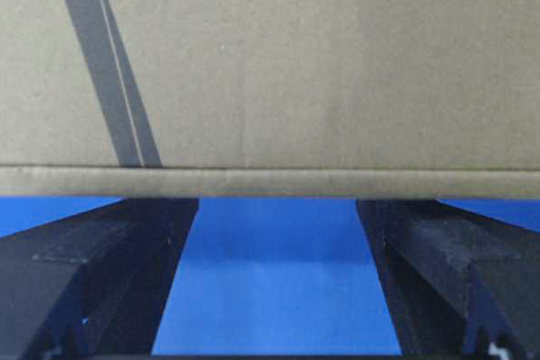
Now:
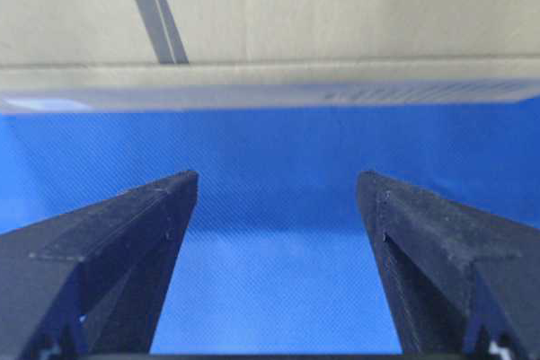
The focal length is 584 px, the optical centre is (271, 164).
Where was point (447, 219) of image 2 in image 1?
on the gripper
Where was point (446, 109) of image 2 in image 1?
hidden
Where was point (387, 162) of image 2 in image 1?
hidden
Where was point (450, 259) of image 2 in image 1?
on the gripper
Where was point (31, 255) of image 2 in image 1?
on the gripper
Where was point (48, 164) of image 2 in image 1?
hidden
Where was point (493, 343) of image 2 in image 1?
on the gripper
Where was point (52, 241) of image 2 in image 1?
on the gripper
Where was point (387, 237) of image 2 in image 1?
on the gripper
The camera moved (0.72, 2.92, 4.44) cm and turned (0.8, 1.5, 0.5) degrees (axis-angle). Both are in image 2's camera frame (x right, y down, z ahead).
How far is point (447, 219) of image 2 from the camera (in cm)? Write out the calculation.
In image 1: it moves with the camera, so can't triangulate
Depth by eye ≈ 10.8 cm
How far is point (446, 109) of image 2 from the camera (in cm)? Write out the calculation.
In image 1: hidden, so can't triangulate
Depth by eye ≈ 23.9 cm
